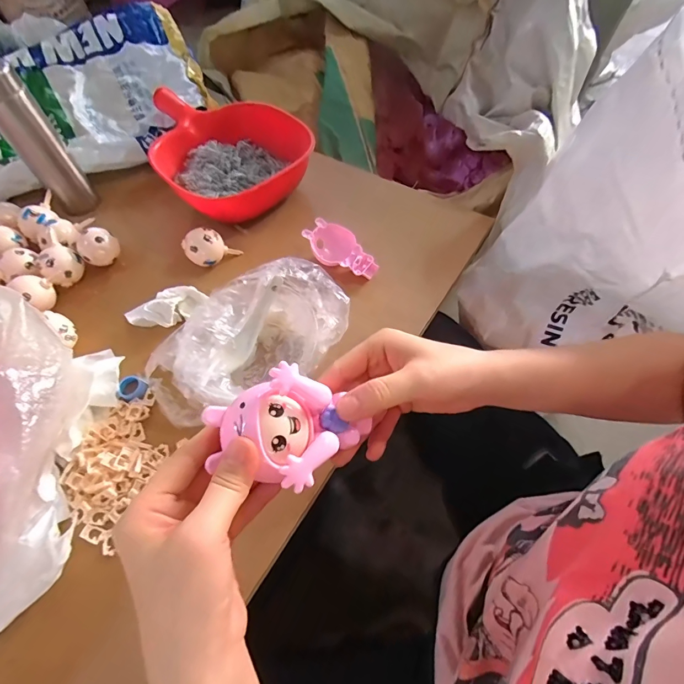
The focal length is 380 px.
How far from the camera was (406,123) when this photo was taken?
0.852 metres

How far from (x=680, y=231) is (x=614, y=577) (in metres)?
0.304

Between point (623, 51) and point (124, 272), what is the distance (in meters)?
2.294

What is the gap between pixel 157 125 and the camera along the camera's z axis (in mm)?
615

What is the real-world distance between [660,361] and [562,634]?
225 mm

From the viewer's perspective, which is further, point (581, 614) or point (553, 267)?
point (553, 267)

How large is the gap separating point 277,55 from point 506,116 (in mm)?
515

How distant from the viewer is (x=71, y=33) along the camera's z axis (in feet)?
2.396

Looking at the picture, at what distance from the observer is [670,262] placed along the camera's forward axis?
0.339m

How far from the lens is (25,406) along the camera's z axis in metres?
0.326

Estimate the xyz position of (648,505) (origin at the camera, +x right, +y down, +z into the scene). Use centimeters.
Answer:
(15.0, 8.0, 18.5)

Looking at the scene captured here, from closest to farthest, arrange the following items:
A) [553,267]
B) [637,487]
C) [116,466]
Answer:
[637,487]
[116,466]
[553,267]

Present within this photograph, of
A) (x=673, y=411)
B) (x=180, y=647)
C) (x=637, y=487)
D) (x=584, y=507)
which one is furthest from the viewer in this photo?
(x=673, y=411)

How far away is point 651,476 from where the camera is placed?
0.632 ft

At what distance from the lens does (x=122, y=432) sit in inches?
15.43

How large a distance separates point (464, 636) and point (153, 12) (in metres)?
1.119

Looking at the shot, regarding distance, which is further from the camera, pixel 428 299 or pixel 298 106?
pixel 298 106

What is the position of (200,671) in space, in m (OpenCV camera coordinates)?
(-0.062, 0.145, 0.166)

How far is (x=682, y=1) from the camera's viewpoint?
4.193ft

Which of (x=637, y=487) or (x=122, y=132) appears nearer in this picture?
(x=637, y=487)

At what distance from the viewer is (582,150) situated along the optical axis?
42.1cm

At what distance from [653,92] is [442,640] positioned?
0.527 meters

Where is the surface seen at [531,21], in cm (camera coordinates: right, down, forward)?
(28.3, -48.0, 56.5)
